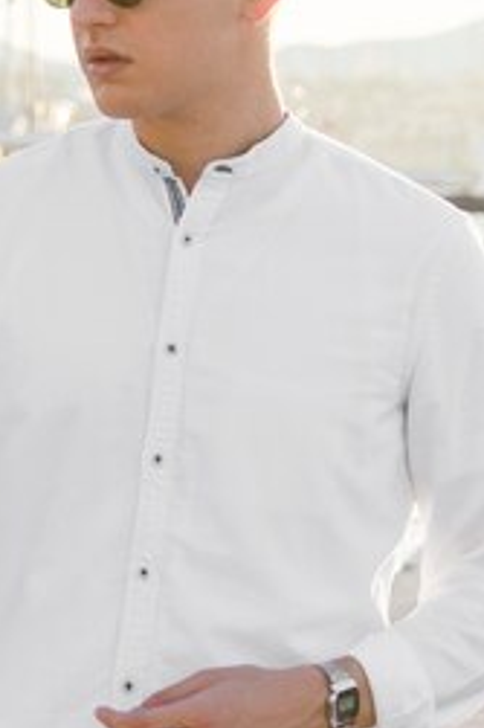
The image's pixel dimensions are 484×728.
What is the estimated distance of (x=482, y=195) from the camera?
24511 mm

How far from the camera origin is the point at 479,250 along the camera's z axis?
2.73m

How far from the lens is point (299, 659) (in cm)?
263

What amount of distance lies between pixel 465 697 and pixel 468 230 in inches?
17.3

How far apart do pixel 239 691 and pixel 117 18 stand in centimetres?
64

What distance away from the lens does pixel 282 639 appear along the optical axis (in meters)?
2.62

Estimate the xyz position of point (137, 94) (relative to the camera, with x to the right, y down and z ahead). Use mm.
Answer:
(-98, -254, 2717)

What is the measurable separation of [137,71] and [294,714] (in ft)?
2.05

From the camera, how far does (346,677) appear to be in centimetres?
259

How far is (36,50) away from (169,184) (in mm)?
25129

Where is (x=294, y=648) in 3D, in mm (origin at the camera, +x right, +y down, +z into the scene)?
(47, 256, 2622)

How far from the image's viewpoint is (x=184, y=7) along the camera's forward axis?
8.85 ft

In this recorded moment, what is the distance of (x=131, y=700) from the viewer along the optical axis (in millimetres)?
2594

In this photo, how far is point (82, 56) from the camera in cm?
270

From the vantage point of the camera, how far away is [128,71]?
2.72 m

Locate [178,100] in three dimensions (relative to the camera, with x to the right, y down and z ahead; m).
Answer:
(-0.06, -0.25, 2.72)
